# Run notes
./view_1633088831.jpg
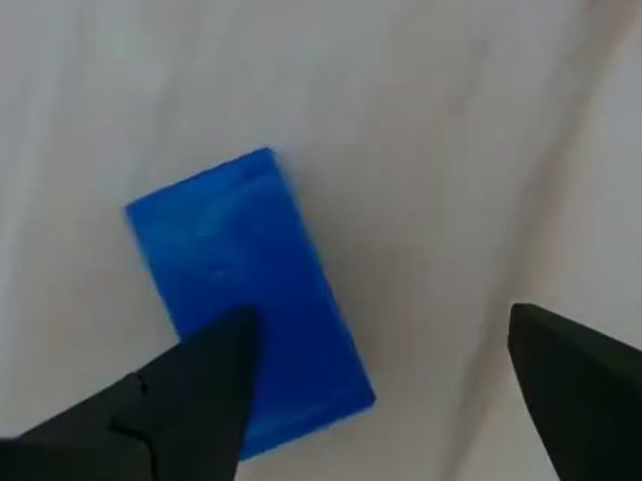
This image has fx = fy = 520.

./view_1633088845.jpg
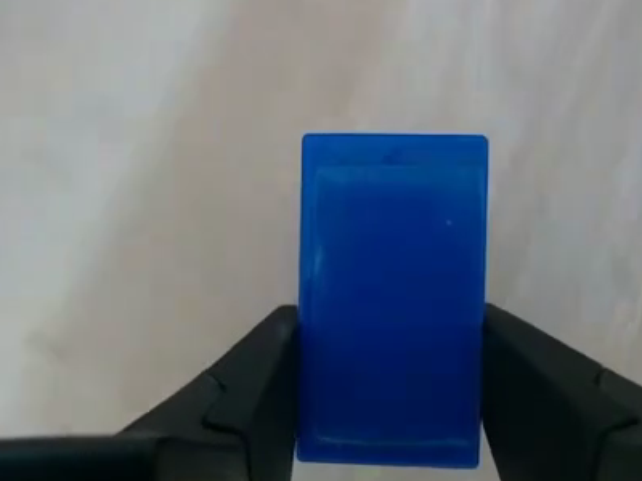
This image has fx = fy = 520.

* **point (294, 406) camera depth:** 9 cm
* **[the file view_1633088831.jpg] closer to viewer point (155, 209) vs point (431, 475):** Point (155, 209)
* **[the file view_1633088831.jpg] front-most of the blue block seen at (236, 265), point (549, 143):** The blue block seen at (236, 265)
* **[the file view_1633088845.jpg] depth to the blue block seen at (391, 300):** 9 cm
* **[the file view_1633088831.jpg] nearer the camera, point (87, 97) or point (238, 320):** Point (238, 320)
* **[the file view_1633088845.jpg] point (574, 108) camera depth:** 14 cm
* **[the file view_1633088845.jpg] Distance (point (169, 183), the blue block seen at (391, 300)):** 7 cm
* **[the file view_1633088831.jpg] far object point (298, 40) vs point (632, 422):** Point (298, 40)
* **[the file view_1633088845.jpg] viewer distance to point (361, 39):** 14 cm
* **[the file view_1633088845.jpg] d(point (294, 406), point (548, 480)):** 4 cm
